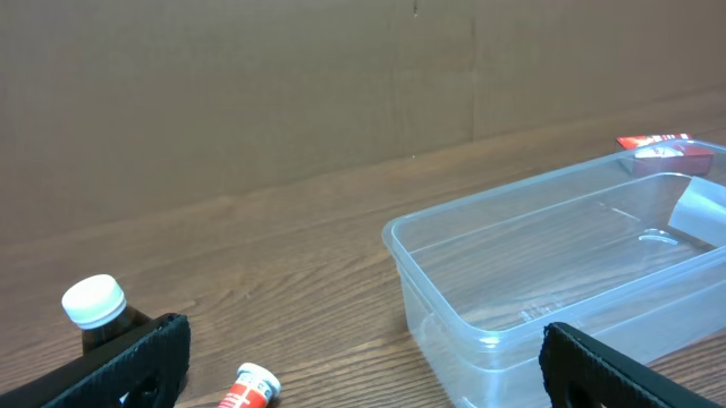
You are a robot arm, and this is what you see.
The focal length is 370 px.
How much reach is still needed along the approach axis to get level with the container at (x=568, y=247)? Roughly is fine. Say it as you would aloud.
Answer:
Two hundred thirty-five millimetres
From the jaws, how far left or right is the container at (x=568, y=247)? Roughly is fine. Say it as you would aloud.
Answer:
Two hundred millimetres right
